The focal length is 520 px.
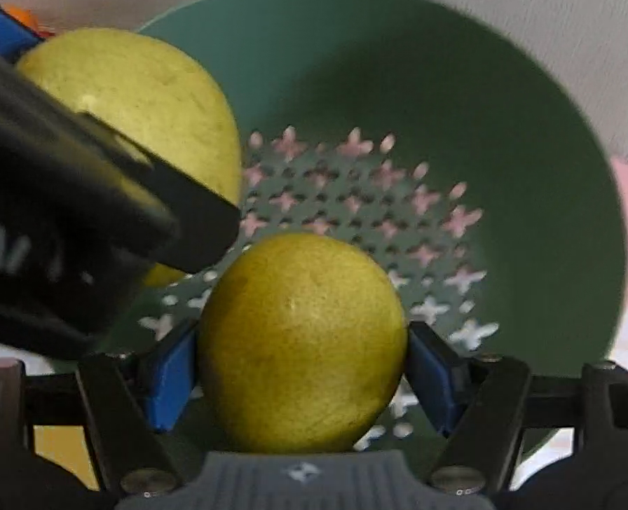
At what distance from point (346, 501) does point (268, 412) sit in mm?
59

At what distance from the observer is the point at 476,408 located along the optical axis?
0.256 feet

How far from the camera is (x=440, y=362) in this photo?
0.107 m

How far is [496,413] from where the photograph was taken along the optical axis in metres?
0.076

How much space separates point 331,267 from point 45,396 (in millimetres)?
67

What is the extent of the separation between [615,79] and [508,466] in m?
0.302

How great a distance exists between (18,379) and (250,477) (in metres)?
0.048

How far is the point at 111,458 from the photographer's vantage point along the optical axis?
0.063 metres

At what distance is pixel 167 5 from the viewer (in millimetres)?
296

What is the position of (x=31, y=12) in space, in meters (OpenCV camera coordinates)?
(-0.207, -0.171, 0.310)

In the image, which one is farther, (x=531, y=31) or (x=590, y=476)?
(x=531, y=31)

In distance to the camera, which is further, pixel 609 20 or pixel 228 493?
pixel 609 20

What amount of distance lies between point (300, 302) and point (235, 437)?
3.8 centimetres

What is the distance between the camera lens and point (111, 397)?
3.12 inches

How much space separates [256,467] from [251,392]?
0.053 metres

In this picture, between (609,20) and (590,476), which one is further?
(609,20)

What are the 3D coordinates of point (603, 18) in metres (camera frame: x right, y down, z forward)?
(0.173, -0.137, 0.254)

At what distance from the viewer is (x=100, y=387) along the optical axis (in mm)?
82

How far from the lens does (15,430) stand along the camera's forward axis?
0.065 m

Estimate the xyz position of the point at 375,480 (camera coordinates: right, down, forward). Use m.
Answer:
(0.007, 0.027, 0.058)

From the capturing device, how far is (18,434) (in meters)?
0.064
